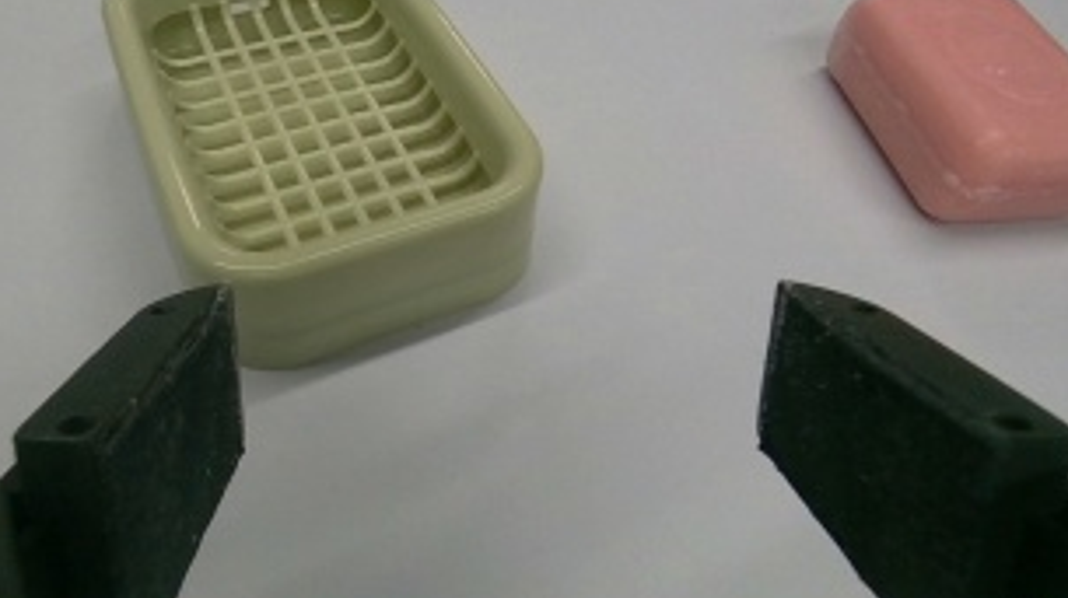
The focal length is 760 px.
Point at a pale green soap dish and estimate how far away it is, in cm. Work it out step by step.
Location: (344, 155)
Edge pixels: (159, 185), (488, 76)
Apparent span = √((488 - 159)² + (185 - 76)²) = 347 px
True span ≈ 8.3 cm
Depth = focal length · true span / apparent span = 760 · 8.3 / 347 = 18.2 cm
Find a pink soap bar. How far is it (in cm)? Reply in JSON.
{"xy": [1013, 145], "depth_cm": 19.4}
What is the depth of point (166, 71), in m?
0.210
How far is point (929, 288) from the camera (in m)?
0.197
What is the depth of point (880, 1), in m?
0.228
